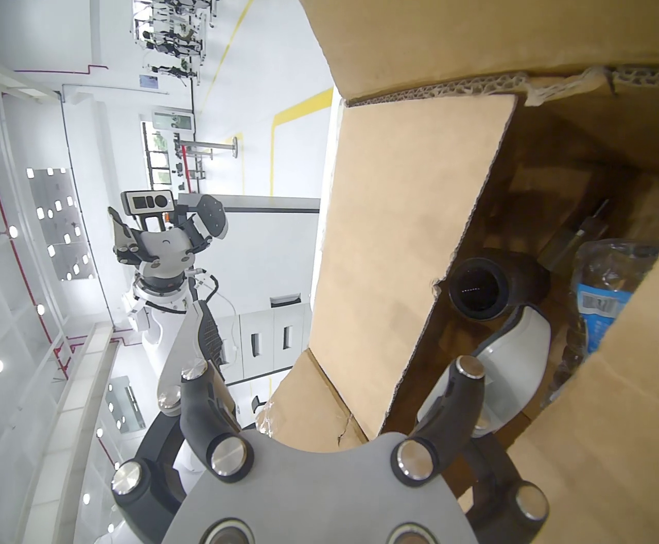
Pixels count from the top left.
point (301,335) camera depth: 1.026 m.
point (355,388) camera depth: 0.203 m.
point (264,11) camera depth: 2.197 m.
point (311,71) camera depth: 1.735 m.
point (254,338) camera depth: 0.921 m.
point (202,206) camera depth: 0.333 m.
